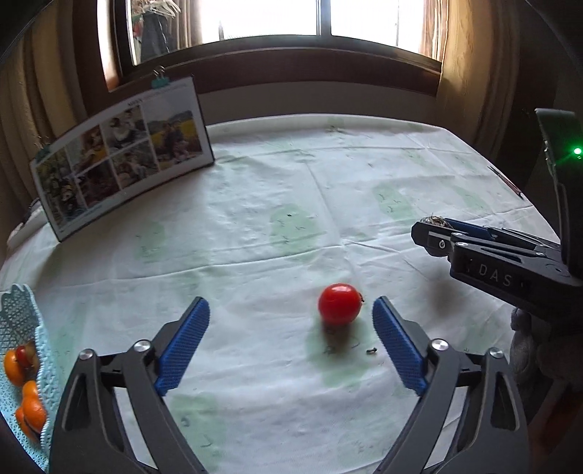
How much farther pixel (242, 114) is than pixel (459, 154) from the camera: 237 mm.
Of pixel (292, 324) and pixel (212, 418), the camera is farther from pixel (292, 324).
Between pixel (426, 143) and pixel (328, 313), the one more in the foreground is pixel (328, 313).
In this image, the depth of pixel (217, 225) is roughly 217 mm.
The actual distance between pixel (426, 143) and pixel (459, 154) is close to 86 mm.
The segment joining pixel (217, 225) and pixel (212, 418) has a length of 173 mm.
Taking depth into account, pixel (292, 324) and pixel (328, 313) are 29 mm apart.
